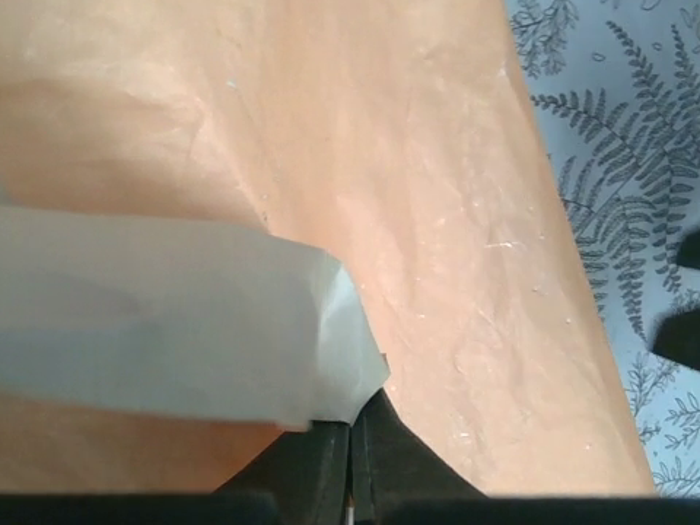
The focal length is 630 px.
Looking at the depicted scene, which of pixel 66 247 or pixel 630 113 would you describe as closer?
pixel 66 247

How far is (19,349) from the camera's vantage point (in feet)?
0.427

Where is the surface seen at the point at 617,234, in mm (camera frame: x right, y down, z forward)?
(94, -10, 219)

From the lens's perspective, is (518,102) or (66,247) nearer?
(66,247)

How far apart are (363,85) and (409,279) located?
0.183 ft

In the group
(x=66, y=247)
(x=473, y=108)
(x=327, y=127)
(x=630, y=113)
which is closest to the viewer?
(x=66, y=247)

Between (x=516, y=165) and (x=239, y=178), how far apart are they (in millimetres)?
90

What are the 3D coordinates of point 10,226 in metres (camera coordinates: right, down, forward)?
(-0.069, -0.007, 0.130)

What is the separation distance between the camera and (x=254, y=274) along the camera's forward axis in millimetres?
136

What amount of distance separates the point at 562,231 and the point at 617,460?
0.299ft

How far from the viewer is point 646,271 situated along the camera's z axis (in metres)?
0.225

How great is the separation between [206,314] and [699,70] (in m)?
0.196

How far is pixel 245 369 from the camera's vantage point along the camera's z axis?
0.134 metres

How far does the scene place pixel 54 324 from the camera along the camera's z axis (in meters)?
0.131

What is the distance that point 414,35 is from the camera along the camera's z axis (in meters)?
0.177

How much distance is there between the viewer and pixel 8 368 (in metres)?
0.131

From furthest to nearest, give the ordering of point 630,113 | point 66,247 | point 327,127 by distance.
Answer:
point 630,113, point 327,127, point 66,247

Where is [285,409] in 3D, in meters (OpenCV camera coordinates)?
(-0.013, 0.030, 0.127)

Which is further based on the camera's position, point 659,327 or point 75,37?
point 659,327

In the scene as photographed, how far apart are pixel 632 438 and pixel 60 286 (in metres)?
0.203

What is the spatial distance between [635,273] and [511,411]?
0.230ft

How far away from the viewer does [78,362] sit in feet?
0.440

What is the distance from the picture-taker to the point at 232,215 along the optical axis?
0.502ft
